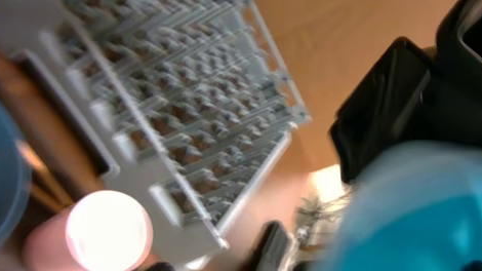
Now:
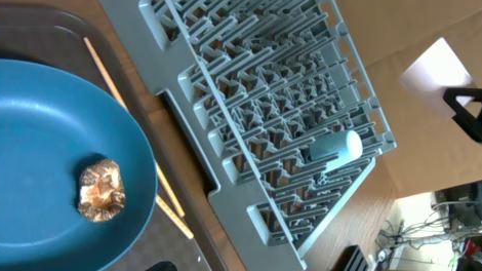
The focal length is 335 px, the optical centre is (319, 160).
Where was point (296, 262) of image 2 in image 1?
[214, 240]
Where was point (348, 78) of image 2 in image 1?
[254, 48]
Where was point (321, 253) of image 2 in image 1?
[241, 231]
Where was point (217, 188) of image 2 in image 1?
[110, 169]
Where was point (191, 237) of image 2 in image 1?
hidden
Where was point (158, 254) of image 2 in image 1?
[38, 252]
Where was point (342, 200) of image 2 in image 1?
[257, 175]
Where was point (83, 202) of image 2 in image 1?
out of view
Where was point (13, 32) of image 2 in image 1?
out of view
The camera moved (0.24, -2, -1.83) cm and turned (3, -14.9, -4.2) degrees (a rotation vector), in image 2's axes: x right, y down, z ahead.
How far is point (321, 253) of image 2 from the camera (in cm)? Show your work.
Match in image 1: (241, 231)
Lens distortion: small
Without the rotation = (241, 231) rotated by (-3, 14.9, 4.2) degrees = (324, 245)
Disparity in y = 245 - 253 = -8 px, too small to triangulate
Depth ≈ 64.4 cm
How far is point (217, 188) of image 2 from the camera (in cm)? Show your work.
Match in image 1: (110, 169)
Lens distortion: small
Without the rotation = (110, 169) rotated by (-3, 14.9, 4.2) degrees = (215, 174)
Disparity in y = 174 - 188 = -14 px
Pixels from centre = 174 - 160 = 14 px
Depth = (focal length · move down - pixels from centre · move ahead) / disparity = (335 · (-2) - 14 · (-1.83)) / (-14) = (-670 - (-25.62)) / (-14) = -644.38 / (-14) = 46.0 cm
